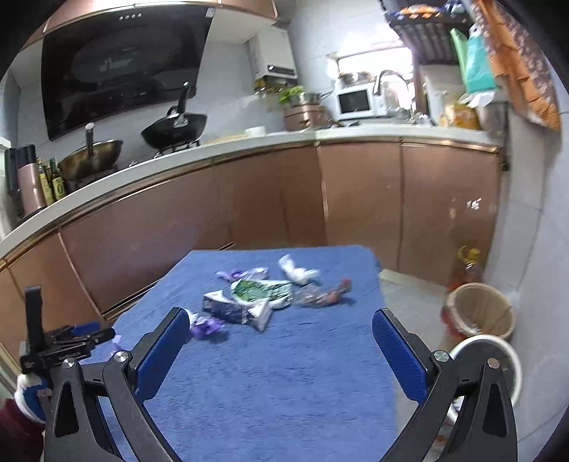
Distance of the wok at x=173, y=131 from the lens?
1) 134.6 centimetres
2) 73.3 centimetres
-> 2
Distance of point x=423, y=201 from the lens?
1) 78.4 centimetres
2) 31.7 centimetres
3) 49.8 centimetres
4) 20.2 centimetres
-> 1
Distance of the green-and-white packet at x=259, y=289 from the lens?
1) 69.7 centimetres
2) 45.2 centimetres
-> 2
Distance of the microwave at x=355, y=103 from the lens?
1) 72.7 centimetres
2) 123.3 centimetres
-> 2
